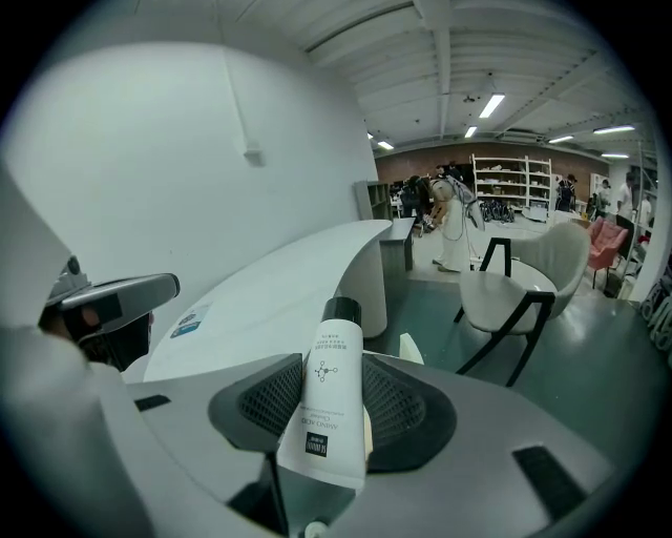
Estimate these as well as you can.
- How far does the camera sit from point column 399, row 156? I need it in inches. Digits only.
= 165.5
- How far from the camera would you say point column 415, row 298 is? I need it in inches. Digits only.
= 51.6
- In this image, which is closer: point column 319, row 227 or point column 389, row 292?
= point column 319, row 227
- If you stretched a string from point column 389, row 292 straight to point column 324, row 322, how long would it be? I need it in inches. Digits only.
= 57.9
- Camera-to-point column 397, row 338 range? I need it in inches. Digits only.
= 40.0
